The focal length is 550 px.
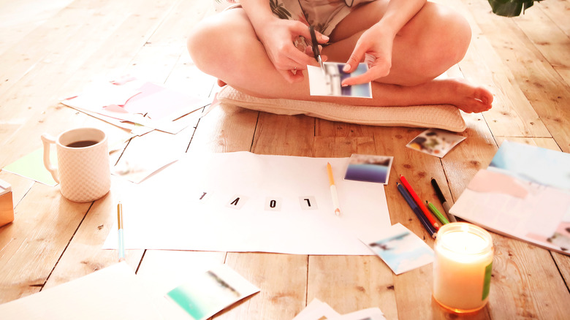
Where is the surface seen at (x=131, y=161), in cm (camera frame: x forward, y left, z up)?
(142, 40, 0)

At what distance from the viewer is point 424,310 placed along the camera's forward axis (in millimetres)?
956

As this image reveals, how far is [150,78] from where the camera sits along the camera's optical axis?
6.21 ft

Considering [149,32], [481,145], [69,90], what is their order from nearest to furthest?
[481,145] < [69,90] < [149,32]

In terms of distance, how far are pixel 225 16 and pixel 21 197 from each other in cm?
72

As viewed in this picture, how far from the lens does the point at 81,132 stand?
4.08 feet

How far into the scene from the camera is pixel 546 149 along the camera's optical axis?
143 centimetres

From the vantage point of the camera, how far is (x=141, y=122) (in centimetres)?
161

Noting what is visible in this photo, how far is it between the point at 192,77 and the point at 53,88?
1.49 feet

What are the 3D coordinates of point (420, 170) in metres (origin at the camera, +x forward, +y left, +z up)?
(1.36, -0.34, -0.03)

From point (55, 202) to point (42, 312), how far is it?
0.39m

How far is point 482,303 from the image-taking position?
3.06ft

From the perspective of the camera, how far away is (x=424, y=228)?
1.15 meters

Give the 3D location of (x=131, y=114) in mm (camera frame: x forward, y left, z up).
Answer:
(1654, 462, 137)

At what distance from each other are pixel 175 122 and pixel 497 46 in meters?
1.30

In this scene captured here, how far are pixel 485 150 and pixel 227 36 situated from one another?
0.75 meters

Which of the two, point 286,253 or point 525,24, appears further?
point 525,24

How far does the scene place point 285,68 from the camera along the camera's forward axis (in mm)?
1388

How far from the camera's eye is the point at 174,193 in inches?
50.3

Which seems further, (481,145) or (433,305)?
(481,145)

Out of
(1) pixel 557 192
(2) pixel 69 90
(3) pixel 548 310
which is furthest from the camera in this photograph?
(2) pixel 69 90

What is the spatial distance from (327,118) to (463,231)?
2.46 feet

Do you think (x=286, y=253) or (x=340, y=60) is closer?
(x=286, y=253)
